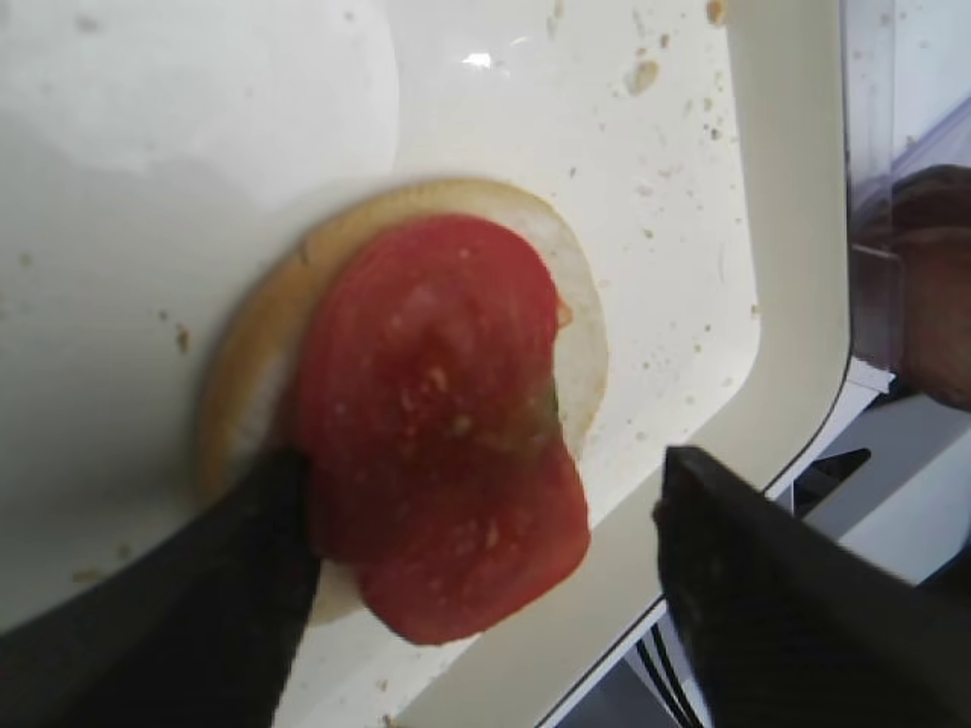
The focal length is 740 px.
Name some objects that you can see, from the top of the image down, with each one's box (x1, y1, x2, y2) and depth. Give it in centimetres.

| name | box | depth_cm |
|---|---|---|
| white tray | [0, 0, 848, 728] | 11.2 |
| round cracker | [197, 179, 608, 499] | 12.0 |
| red tomato slice | [293, 215, 561, 564] | 12.2 |
| red tomato slice | [357, 440, 590, 645] | 13.9 |

